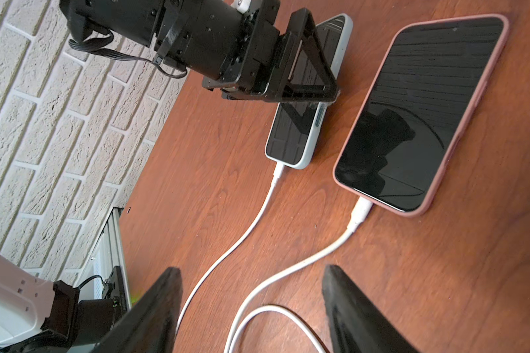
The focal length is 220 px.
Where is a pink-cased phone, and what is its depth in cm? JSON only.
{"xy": [421, 112], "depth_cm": 17.1}
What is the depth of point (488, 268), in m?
0.13
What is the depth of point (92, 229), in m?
0.64
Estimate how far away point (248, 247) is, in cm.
25.8
